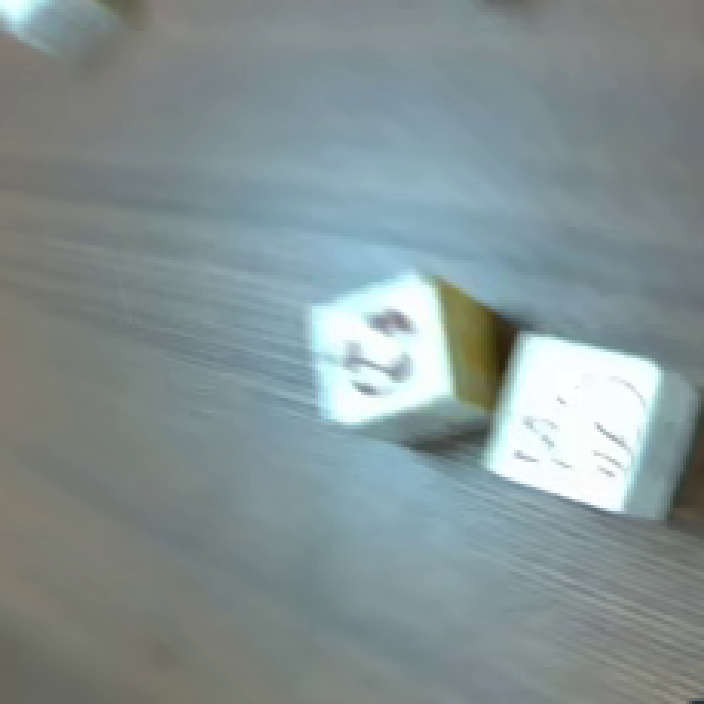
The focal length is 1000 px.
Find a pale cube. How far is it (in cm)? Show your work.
Position in the image: (601, 411)
Edge pixels: (504, 400), (687, 451)
Span in pixels = √((687 - 504)² + (451 - 400)²) = 190 px
Actual span ≈ 4.0 cm
Depth = focal length × actual span / span in pixels = 1000 × 4.0 / 190 = 21.1 cm
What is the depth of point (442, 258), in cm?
25.9
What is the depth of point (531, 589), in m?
0.23
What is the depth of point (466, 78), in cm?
26.4
